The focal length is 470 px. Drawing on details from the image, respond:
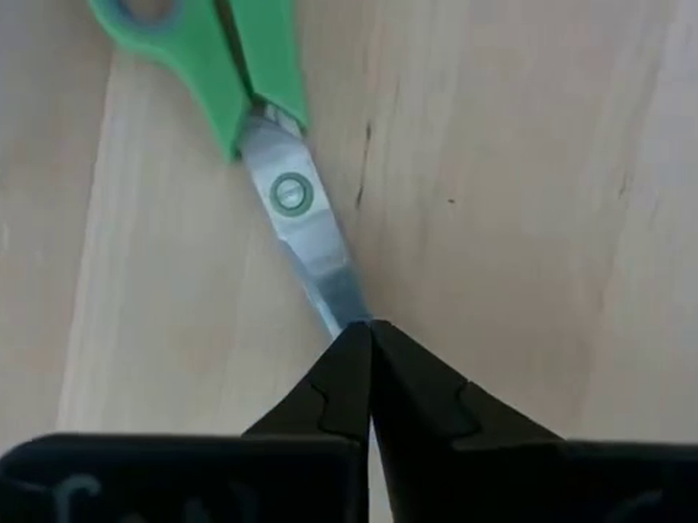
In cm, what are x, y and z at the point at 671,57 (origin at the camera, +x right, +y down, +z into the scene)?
(7.9, -5.1, 12.2)

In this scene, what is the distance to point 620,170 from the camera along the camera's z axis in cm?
12.3

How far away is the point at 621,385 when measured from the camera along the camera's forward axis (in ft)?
0.407

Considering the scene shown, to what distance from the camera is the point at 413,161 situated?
0.409ft

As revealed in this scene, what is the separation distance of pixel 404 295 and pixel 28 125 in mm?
117

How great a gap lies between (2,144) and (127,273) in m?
0.053

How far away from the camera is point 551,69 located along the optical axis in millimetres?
123

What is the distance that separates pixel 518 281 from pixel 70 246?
0.123 m

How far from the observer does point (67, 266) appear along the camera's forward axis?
0.422ft

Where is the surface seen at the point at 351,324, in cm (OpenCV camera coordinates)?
(0.0, 1.4, 10.5)

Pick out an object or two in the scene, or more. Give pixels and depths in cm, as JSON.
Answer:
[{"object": "blades", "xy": [333, 292], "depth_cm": 12.1}]

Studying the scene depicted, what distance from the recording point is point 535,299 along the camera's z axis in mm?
124

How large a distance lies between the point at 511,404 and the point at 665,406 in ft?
0.124

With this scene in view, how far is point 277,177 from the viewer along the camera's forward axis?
0.121 m

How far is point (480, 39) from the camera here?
12.4cm
